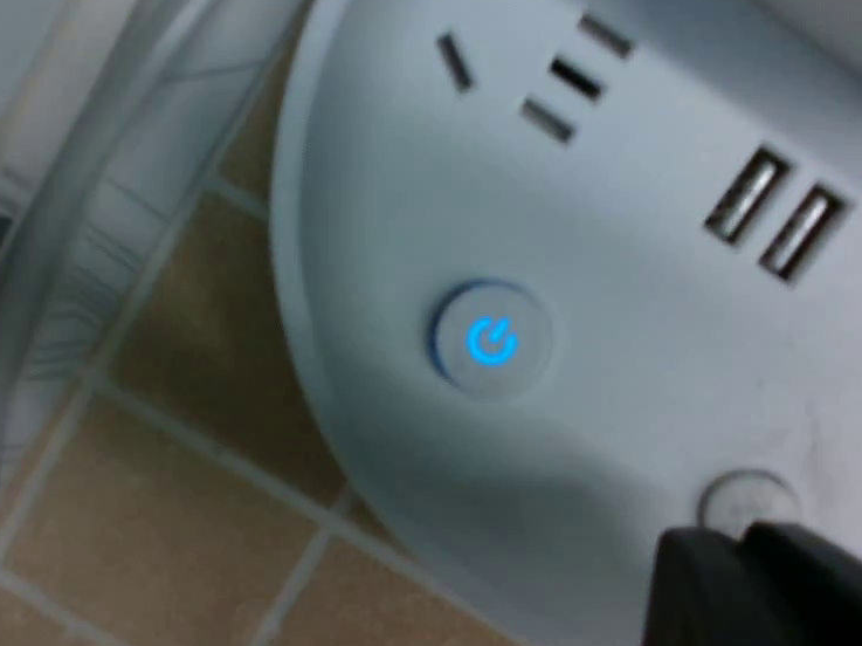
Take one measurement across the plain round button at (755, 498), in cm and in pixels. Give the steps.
Actual span ≈ 1.3 cm
Edge pixels: (697, 515), (791, 489)
Apparent span = √((791 − 697)² + (515 − 489)²) = 98 px
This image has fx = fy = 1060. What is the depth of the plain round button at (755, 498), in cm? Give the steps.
Depth = focal length × actual span / apparent span = 1060 × 1.3 / 98 = 14.1 cm
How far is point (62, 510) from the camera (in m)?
0.183
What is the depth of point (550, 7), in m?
0.138
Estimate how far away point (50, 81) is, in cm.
14.9
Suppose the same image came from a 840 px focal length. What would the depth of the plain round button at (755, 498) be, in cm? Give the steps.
Depth = focal length × actual span / apparent span = 840 × 1.3 / 98 = 11.1 cm
